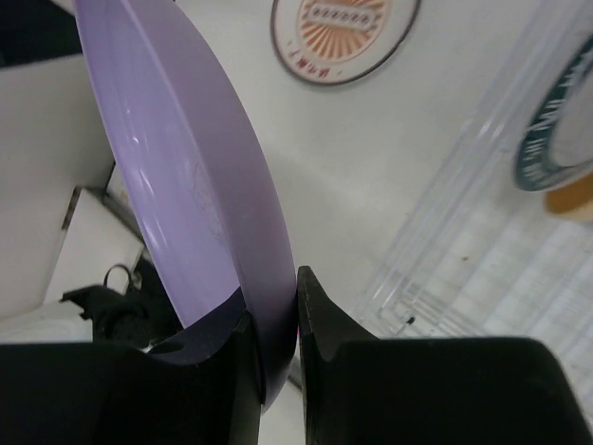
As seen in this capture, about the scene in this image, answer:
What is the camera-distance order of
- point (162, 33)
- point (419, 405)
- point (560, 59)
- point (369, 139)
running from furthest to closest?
point (369, 139), point (560, 59), point (162, 33), point (419, 405)

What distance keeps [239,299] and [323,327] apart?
3.0 centimetres

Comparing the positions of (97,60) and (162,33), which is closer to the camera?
(162,33)

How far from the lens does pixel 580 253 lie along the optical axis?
12.38 inches

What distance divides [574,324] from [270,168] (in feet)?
1.136

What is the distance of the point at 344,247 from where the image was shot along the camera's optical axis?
1.384 feet

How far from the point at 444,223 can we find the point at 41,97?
0.596 meters

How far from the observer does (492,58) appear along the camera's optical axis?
34.7 centimetres

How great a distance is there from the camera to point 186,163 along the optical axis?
217mm

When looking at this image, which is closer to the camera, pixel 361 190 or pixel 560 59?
pixel 560 59

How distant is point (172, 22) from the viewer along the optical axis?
92 millimetres

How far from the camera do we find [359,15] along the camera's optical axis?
1.333 feet

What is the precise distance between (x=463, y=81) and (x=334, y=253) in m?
0.220

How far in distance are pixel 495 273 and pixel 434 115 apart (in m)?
0.164

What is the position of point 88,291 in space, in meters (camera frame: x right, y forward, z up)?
(-0.253, 0.454, -0.084)

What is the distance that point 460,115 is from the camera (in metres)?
0.361

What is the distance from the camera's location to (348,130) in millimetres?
419

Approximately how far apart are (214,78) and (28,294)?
81.6cm

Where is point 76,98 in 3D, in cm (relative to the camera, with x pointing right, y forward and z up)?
(-35.6, 60.1, 20.1)

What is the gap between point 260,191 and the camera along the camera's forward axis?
0.096m

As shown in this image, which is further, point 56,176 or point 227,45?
point 56,176

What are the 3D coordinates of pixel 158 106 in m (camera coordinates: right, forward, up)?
(-0.077, 0.209, 0.065)

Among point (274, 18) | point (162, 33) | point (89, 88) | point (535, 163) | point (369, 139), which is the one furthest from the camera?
point (89, 88)
